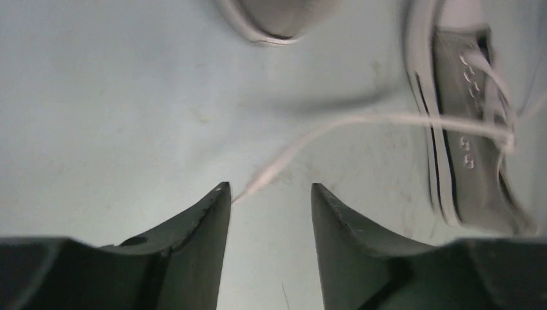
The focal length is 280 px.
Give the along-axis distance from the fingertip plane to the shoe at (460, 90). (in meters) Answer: about 0.122 m
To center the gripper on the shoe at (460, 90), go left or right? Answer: right
